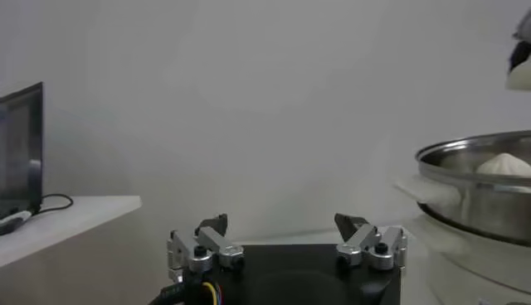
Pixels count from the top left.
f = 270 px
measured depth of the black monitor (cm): 60.0
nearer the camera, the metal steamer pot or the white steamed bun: metal steamer pot
